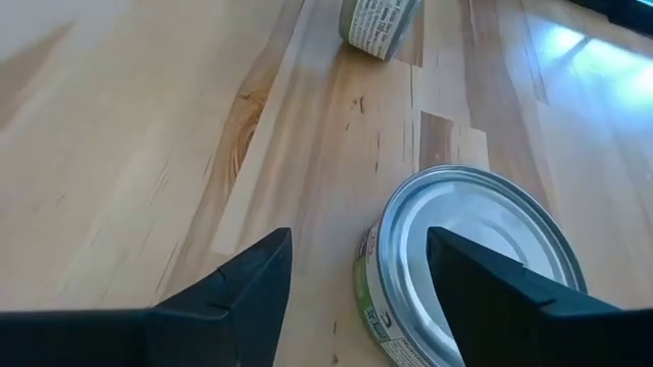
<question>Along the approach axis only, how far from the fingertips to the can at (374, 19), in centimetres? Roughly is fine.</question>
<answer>Roughly 11 centimetres ahead of the tips.</answer>
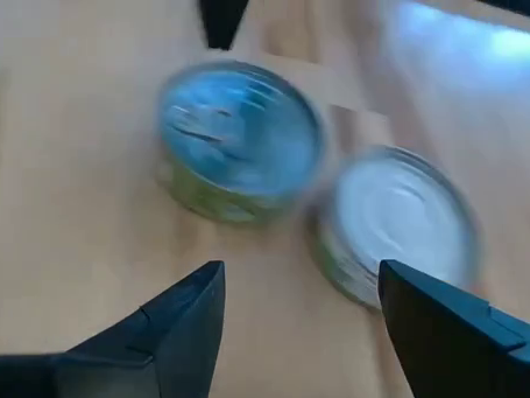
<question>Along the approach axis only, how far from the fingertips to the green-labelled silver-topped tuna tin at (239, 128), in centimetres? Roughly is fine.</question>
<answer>Roughly 10 centimetres ahead of the tips.</answer>
